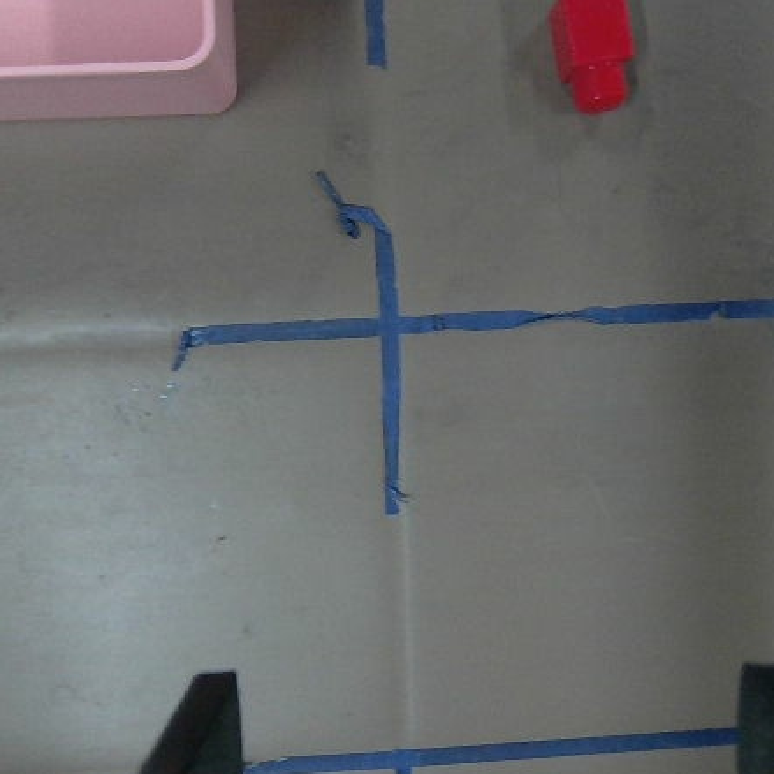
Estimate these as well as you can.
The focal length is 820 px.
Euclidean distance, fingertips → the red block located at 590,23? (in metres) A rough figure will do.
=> roughly 0.34 meters
